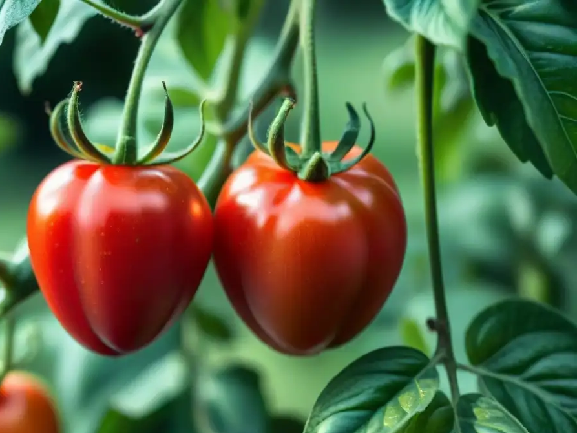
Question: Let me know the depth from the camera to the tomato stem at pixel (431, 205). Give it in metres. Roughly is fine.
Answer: 0.43

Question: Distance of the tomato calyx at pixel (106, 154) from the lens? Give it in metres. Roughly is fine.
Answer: 0.40

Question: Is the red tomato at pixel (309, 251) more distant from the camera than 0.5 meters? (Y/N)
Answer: N

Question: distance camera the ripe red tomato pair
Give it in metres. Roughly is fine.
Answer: 0.40

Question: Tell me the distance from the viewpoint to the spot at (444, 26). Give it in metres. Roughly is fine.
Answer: 0.35

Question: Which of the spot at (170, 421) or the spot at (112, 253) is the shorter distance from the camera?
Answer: spot at (112, 253)

